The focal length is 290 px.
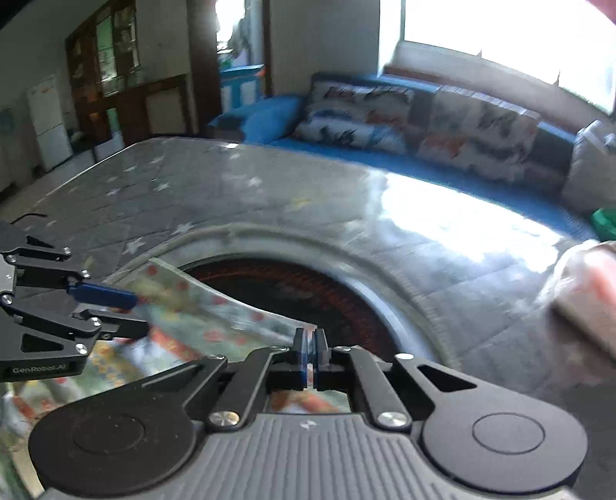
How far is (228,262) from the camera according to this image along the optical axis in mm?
249

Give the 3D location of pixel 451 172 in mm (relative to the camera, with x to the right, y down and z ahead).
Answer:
(708, -464, 1239)

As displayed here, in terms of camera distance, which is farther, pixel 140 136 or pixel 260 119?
pixel 140 136

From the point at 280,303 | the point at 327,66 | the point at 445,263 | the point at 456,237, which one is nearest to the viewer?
the point at 280,303

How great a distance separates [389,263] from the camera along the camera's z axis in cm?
24.7

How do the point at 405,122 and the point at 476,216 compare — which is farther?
the point at 405,122

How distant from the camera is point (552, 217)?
97.4cm

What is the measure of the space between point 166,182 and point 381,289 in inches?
13.42

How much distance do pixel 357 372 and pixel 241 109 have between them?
59.56 inches

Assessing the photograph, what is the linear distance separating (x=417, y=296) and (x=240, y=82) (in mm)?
3437

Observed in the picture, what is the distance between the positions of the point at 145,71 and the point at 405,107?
2.58 metres

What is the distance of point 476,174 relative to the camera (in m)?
1.27

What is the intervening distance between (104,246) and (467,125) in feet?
5.28

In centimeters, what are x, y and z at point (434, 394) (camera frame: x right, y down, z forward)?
(3.2, 3.3, 6.2)

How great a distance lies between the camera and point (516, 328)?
7.34 inches

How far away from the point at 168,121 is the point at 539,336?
122.49 inches

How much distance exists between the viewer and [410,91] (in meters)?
1.31

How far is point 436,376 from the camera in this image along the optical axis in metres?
0.08

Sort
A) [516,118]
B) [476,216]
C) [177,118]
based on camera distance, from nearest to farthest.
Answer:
[476,216] < [516,118] < [177,118]

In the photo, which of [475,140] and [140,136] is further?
[140,136]

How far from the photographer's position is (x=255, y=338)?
0.18m

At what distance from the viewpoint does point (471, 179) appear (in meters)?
1.21

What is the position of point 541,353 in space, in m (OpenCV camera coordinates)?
(0.187, 0.071, 0.165)
